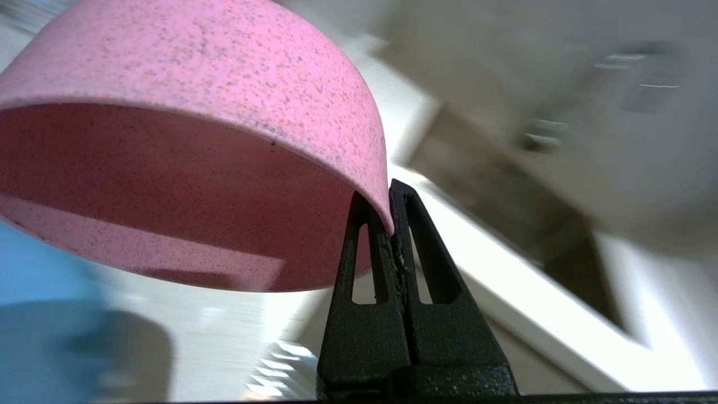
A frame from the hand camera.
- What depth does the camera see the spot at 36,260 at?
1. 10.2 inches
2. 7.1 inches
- 1
